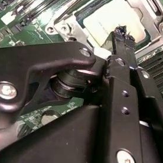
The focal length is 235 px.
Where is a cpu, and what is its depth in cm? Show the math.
Position in the image: (105, 19)
Opposite edges: (94, 40), (137, 14)
Apparent span = √((137 - 94)² + (40 - 14)²) = 50 px
Physical span ≈ 4.1 cm
Distance from the camera = focal length · physical span / apparent span = 235 · 4.1 / 50 = 19.3 cm
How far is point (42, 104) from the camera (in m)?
0.103
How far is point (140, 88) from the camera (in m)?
0.112
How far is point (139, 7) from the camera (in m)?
0.182
